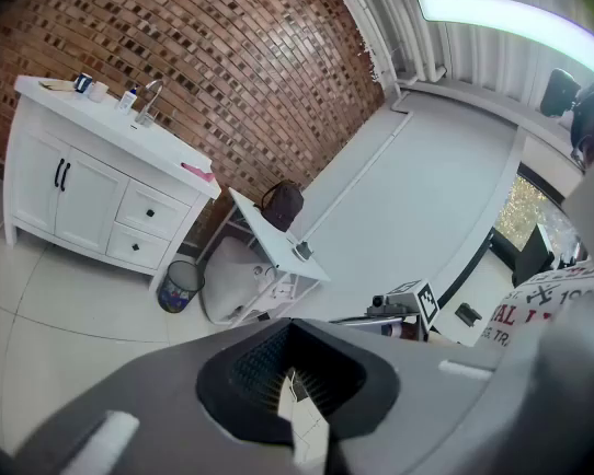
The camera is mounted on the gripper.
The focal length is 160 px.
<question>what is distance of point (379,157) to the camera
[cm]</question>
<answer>Maybe 130.8 cm.</answer>
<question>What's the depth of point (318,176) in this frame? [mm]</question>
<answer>Approximately 1616 mm.</answer>
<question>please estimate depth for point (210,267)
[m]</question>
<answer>Approximately 1.119 m.</answer>
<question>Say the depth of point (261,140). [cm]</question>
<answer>It's roughly 111.8 cm from the lens.</answer>
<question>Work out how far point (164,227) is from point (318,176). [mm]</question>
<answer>It comes to 1402 mm.</answer>
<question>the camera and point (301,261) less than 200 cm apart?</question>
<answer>Yes</answer>
